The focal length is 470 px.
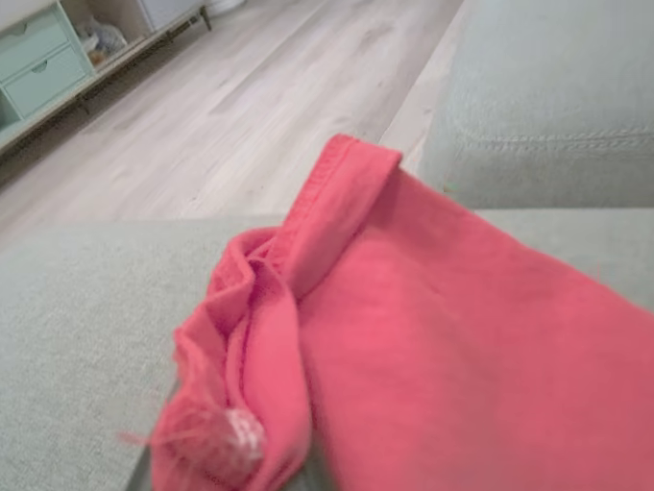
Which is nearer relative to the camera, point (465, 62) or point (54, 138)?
point (465, 62)

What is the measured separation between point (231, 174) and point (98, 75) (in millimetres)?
1248

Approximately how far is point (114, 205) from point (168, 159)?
24.4cm

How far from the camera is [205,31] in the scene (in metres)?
2.815

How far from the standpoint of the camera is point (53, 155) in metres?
1.877

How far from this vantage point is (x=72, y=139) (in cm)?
195.5

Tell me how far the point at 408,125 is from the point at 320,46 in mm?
861

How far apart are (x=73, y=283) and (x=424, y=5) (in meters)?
1.889

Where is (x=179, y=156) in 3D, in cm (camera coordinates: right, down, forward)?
(-46.2, -28.3, 146.3)

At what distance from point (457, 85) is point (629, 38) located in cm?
13.4

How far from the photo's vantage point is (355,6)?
2.199 m

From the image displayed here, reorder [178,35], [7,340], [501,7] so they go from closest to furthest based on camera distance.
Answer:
[7,340] → [501,7] → [178,35]

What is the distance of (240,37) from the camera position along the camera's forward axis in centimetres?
240.4

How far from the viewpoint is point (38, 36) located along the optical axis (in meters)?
1.796

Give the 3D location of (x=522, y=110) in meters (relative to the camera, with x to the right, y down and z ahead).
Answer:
(0.150, -0.104, 0.420)

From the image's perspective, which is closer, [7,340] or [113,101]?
[7,340]

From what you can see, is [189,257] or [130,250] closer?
[189,257]

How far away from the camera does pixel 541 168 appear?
40.0 cm

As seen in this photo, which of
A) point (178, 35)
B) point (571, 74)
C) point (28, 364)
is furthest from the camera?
point (178, 35)

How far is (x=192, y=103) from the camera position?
5.998 feet

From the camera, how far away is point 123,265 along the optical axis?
331mm

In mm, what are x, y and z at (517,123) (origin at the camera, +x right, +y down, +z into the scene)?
(144, -93, 415)

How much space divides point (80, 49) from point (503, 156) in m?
2.104
